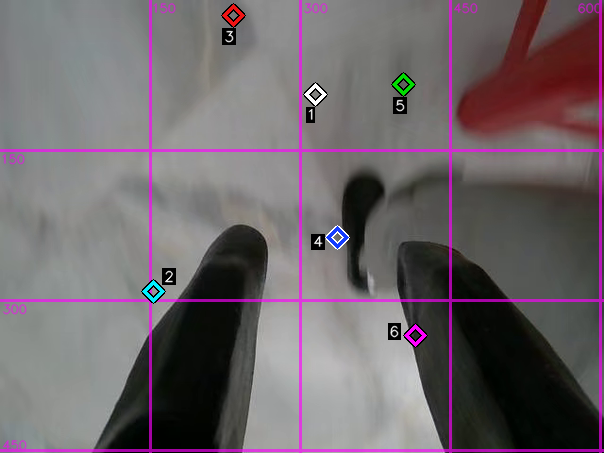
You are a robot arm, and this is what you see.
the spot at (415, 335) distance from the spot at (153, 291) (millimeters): 657
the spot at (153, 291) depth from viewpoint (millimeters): 674
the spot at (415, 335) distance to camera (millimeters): 92
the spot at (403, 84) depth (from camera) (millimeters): 605
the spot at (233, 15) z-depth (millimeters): 595
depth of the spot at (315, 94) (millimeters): 610
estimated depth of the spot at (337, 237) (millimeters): 643
